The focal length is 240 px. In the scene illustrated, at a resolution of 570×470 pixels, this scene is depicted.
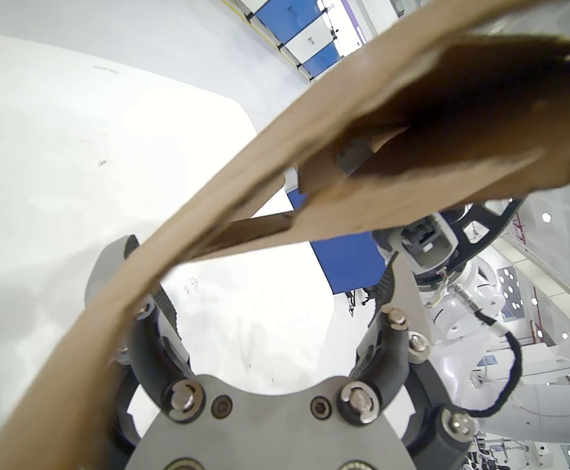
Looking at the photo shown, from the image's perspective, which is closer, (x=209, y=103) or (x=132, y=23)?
(x=209, y=103)

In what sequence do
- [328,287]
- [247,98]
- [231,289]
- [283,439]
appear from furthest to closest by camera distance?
[247,98] → [328,287] → [231,289] → [283,439]

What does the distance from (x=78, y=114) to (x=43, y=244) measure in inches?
6.01

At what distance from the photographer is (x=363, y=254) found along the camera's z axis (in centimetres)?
115.2

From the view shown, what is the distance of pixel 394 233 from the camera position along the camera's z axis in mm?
170

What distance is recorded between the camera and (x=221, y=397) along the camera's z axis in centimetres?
5.7

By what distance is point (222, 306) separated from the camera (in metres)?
0.309

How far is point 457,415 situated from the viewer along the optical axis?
6.2 centimetres

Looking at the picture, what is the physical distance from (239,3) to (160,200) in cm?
446.5

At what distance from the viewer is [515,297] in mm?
4979

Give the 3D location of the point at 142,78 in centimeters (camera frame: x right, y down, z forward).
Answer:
(-21.1, -23.3, 33.1)

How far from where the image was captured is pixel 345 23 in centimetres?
485.8

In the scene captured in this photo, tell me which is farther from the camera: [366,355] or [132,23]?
[132,23]

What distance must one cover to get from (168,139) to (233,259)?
7.98 inches

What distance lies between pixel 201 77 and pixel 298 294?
207.7 cm

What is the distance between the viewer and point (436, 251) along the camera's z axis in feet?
0.578

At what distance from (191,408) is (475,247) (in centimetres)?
23.6

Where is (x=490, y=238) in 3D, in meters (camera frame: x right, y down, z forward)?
(0.168, 0.003, 0.192)

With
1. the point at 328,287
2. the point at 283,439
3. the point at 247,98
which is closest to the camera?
the point at 283,439

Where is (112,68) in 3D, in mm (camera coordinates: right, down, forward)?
(-229, -222, 289)

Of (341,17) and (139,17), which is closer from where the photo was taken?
(139,17)

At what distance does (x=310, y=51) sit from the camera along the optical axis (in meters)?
4.931

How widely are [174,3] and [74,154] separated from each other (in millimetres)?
2643
